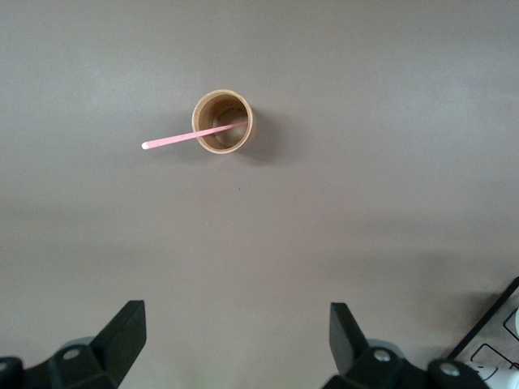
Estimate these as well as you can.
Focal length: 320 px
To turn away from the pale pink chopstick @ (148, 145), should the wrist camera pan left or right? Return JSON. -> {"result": "right"}
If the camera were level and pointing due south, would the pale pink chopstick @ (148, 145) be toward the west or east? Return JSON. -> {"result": "east"}
